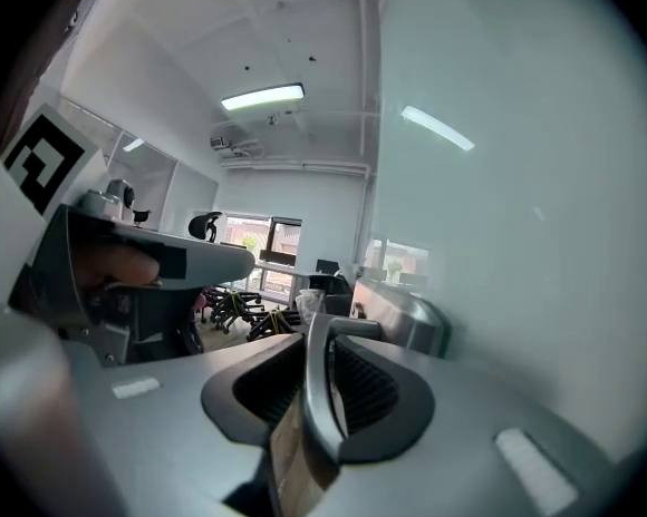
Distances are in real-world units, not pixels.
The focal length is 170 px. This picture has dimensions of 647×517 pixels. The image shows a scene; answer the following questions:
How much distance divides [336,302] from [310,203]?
2540 millimetres

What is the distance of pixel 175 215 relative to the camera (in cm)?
267.1

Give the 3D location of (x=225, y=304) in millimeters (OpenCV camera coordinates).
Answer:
(-1219, 585, 1904)

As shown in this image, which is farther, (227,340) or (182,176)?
(182,176)

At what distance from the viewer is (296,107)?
2371mm

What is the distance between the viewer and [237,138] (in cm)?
331.9

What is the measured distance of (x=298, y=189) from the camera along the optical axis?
3459 millimetres

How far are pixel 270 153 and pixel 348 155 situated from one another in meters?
1.744

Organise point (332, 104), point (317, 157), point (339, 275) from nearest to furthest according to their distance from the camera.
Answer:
1. point (339, 275)
2. point (332, 104)
3. point (317, 157)

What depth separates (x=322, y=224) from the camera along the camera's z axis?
11.030ft

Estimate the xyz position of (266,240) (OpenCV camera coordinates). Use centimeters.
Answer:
(-134.1, -42.7, 379.3)

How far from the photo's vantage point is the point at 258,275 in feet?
12.176

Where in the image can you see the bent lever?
(314, 383)

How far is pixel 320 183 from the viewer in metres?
3.343

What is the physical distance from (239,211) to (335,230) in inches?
94.03

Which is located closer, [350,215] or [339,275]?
[339,275]

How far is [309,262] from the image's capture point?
11.145ft

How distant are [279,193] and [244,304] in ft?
8.519
